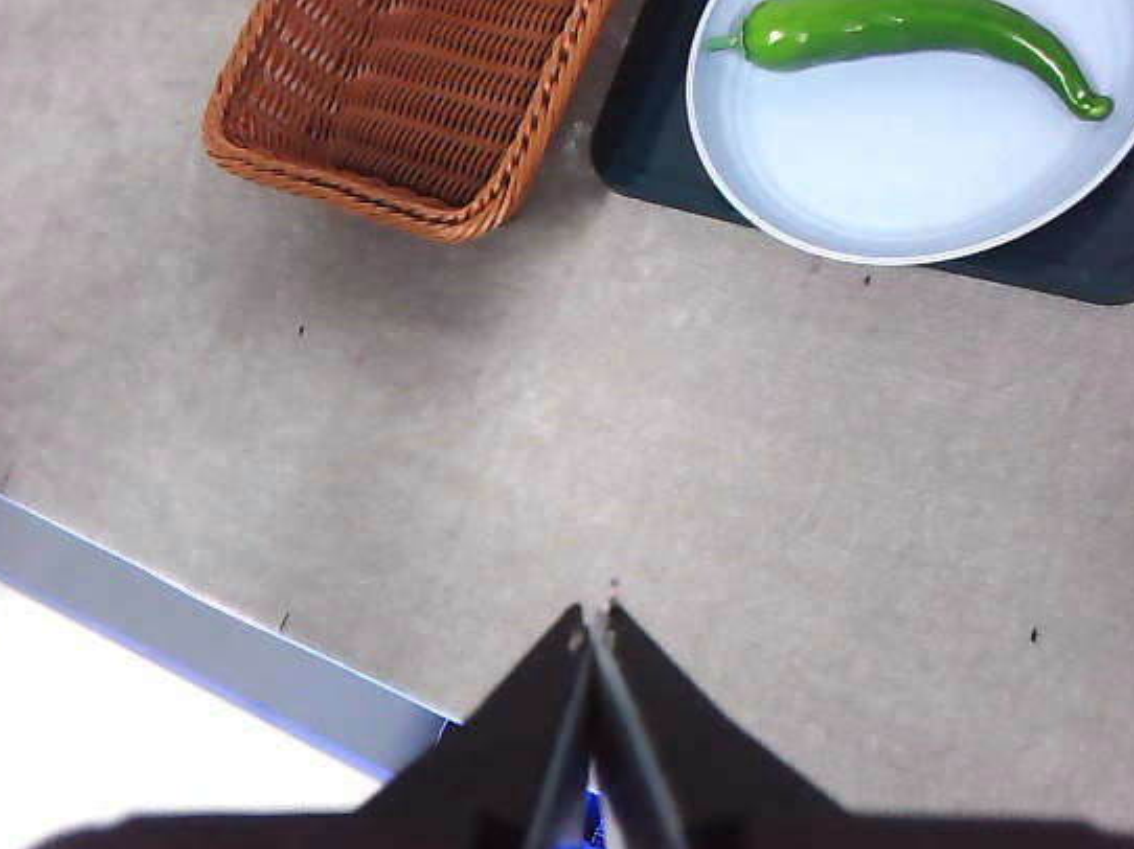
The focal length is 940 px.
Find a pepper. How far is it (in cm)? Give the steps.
Pixel: (923, 26)
Endpoints: (749, 11), (1076, 63)
Apparent size = sqrt((1076 - 749)^2 + (63 - 11)^2) = 331 px
Real size: about 14.0 cm
Distance from the camera = focal length * real size / apparent size = 940 * 14.0 / 331 = 39.8 cm
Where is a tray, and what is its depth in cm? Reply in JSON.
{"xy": [1101, 262], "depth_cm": 38.8}
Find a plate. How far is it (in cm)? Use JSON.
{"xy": [955, 180], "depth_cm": 41.3}
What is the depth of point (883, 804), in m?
0.372
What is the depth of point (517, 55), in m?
0.496
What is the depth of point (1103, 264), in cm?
38.7
